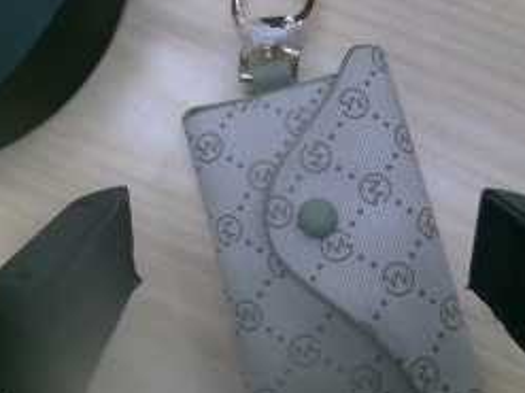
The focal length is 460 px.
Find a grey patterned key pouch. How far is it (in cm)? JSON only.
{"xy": [360, 368], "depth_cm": 12.3}
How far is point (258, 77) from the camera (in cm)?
14.5
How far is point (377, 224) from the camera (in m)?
0.122
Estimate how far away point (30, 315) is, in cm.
6.5
